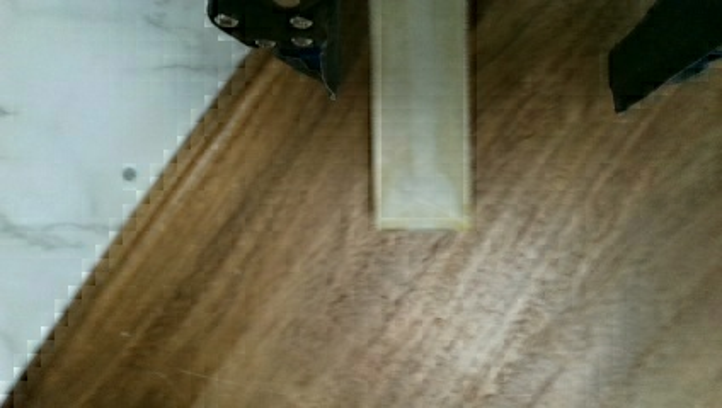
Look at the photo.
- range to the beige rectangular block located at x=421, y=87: 17.6 centimeters
